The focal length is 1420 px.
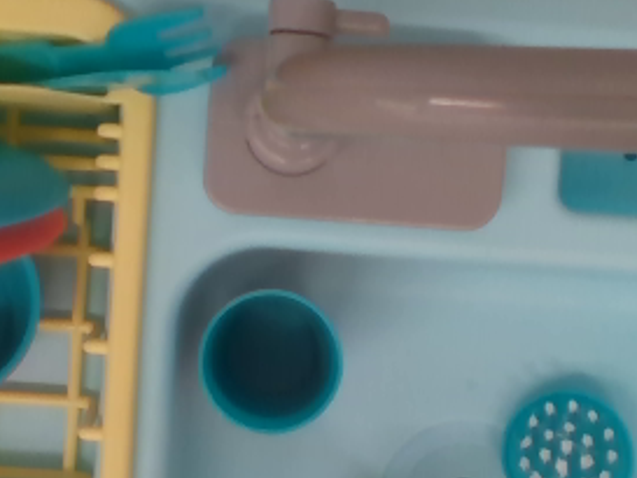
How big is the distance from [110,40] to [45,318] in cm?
12.1

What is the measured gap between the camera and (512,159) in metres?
0.414

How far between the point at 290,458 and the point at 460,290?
80 mm

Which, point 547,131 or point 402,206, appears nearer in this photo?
point 547,131

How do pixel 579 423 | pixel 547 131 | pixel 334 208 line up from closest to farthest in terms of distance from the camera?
pixel 547 131, pixel 334 208, pixel 579 423

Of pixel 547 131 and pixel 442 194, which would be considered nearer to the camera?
pixel 547 131

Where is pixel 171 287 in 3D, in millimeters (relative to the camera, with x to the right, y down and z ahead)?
(-43, 14, 410)

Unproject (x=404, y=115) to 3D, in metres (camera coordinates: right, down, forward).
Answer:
(0.015, -0.022, 0.254)

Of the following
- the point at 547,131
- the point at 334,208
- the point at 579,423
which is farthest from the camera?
the point at 579,423

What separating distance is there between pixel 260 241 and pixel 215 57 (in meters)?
0.056

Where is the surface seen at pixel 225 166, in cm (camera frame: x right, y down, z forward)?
(-2.6, -2.0, 39.6)

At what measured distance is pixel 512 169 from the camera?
0.414 m

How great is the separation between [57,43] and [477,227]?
0.432ft

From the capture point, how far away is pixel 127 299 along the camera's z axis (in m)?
0.404

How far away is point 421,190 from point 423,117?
0.490 feet

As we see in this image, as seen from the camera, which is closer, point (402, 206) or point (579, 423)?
point (402, 206)

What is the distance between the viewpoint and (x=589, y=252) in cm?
41.7

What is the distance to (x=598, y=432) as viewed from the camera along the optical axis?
1.506 feet

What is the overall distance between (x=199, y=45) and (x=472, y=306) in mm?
146

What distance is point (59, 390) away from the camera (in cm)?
47.1

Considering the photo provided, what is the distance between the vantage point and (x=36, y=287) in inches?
15.88

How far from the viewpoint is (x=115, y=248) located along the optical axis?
0.404 meters

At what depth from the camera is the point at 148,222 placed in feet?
1.335
